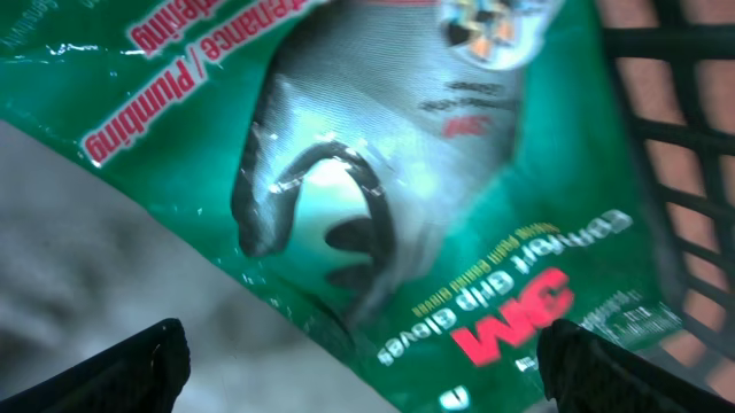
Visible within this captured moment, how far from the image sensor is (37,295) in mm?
123

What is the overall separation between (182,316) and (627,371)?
140 millimetres

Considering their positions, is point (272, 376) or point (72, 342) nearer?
point (72, 342)

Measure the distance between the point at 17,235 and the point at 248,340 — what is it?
0.09 meters

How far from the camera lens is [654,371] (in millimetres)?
66

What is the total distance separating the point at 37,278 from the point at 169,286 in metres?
0.04

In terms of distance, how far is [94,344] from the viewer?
0.14m

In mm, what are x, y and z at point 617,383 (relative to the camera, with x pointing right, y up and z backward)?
(47, -33, -70)

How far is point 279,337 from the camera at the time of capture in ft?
0.52

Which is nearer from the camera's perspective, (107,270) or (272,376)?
(107,270)

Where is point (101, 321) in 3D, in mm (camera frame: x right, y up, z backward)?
(-97, -41, -134)

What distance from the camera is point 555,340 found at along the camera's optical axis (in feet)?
0.31

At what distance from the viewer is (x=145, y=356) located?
0.08 m

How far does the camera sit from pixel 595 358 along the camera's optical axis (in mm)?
76

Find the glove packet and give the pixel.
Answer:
(379,172)

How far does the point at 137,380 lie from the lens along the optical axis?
0.251ft

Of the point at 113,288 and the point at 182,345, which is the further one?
the point at 113,288
